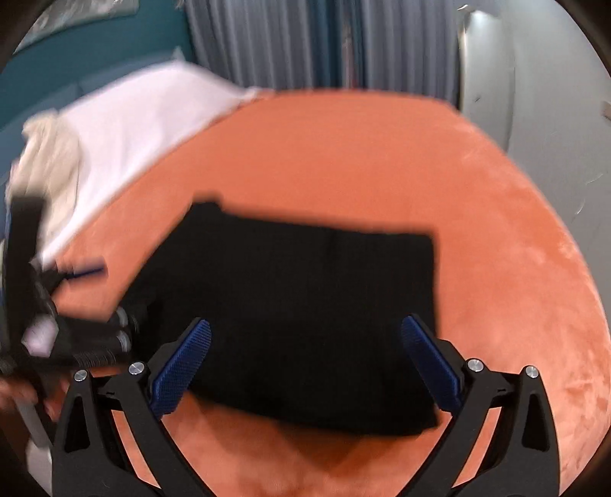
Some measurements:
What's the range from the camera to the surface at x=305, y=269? 8.5 inches
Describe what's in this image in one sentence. A wrist-type camera view of a dark folded cloth item on an orange bedspread, with two blue-padded gripper fingers in front and a white pillow and grey curtains behind.
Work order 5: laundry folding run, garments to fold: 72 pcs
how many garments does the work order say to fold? 72 pcs
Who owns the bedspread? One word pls Unknown
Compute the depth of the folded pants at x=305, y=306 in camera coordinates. 7.4 inches
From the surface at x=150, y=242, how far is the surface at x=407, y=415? 14.5 inches
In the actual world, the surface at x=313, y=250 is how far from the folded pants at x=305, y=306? 2.5 inches
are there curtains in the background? Yes, grey ones
